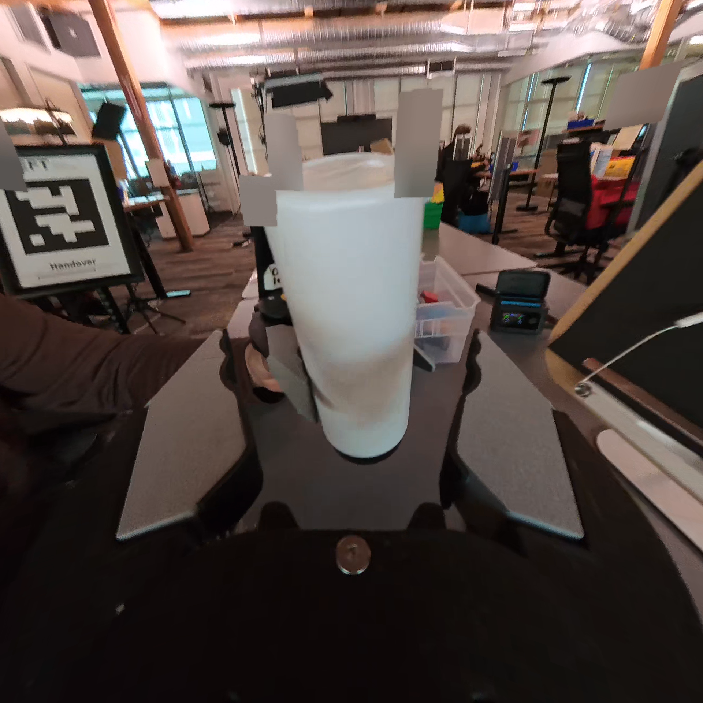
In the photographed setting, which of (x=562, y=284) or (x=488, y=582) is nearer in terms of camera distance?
(x=488, y=582)

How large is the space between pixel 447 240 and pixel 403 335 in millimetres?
1022

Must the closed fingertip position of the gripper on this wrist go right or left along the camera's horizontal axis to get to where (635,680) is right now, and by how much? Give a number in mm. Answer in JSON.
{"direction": "right", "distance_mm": 38}

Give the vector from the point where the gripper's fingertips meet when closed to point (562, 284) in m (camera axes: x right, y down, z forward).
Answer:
(0.462, -0.132, 0.490)

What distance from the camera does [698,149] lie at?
511 millimetres

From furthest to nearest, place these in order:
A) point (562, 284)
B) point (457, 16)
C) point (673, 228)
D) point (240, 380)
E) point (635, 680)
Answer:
1. point (457, 16)
2. point (562, 284)
3. point (240, 380)
4. point (673, 228)
5. point (635, 680)

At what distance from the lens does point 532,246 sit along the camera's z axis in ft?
11.887

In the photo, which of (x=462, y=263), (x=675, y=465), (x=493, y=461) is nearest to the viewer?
(x=493, y=461)

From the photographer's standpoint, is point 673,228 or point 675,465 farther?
point 673,228

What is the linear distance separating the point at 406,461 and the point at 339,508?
0.263 ft

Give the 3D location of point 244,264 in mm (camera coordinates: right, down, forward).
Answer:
(-1376, -1109, 3778)

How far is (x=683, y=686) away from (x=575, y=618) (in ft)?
0.048

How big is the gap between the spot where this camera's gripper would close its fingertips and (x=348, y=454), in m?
0.095

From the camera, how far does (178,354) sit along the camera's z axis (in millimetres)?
383

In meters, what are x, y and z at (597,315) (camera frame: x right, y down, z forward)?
(0.216, -0.032, 0.260)

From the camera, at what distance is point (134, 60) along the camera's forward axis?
4281 millimetres

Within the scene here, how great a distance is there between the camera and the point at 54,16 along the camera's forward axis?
3.957 metres

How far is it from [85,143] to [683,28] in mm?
7792

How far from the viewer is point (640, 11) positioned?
14.022 feet

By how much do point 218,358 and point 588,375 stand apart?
0.286 m

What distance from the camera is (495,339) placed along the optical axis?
0.477m

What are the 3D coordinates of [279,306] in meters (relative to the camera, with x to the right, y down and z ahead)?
(-0.064, -0.041, 0.265)

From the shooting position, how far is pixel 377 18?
4576 mm

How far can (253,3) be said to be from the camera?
3255 mm

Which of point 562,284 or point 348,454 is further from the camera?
point 562,284

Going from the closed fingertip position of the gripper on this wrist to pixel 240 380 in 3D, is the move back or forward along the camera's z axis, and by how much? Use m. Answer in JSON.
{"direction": "forward", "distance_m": 0.196}

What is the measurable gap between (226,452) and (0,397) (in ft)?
1.496
